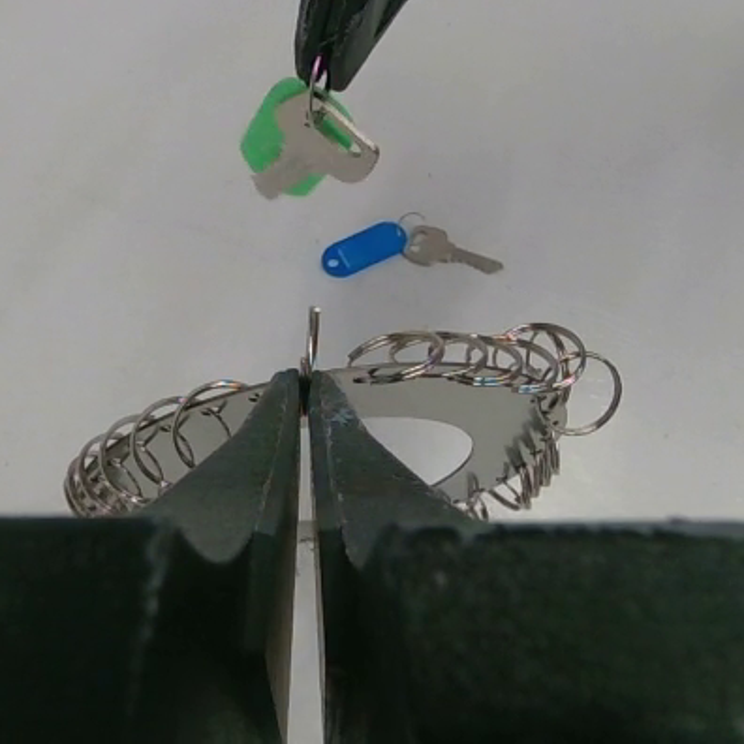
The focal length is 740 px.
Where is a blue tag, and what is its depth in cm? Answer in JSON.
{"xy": [386, 237], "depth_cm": 40.1}
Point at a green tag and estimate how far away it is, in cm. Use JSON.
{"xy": [263, 138], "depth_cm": 16.4}
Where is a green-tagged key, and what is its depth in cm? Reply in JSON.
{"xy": [301, 138], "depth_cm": 15.9}
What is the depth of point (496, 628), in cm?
3.0
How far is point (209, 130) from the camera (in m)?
0.463
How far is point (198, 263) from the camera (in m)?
0.412
